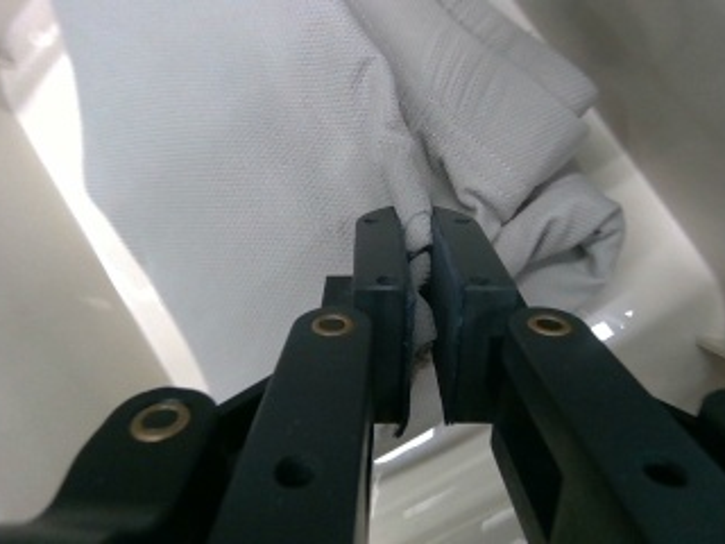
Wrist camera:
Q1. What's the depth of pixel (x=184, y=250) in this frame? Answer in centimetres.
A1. ~13.2 centimetres.

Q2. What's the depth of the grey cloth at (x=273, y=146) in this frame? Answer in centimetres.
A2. ~11.8 centimetres.

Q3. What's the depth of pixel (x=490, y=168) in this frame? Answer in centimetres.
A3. ~10.3 centimetres.

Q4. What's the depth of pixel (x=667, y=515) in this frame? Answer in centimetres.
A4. ~4.4 centimetres.

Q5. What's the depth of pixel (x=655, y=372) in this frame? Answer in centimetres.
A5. ~14.2 centimetres.

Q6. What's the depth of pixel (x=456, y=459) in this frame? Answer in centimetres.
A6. ~16.2 centimetres.

